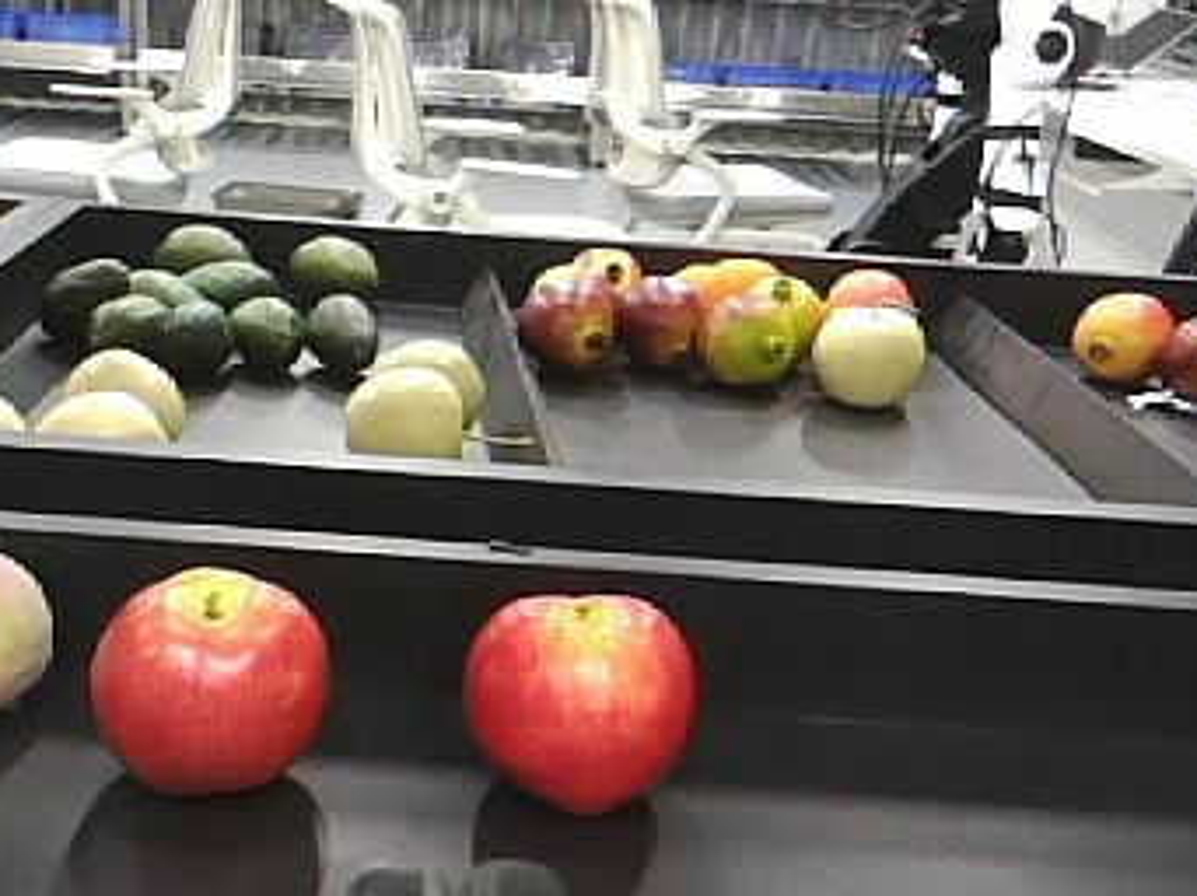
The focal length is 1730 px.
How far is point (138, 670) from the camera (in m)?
0.694
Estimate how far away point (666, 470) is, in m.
1.179
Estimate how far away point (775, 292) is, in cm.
142.3
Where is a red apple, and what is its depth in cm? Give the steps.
Pixel: (208, 670)
Edge pixels: (89, 680), (327, 680)
Span in pixels = 327 − 89 = 238 px
True span ≈ 9.7 cm
Distance = focal length × true span ÷ span in pixels = 1730 × 9.7 ÷ 238 = 70.5 cm
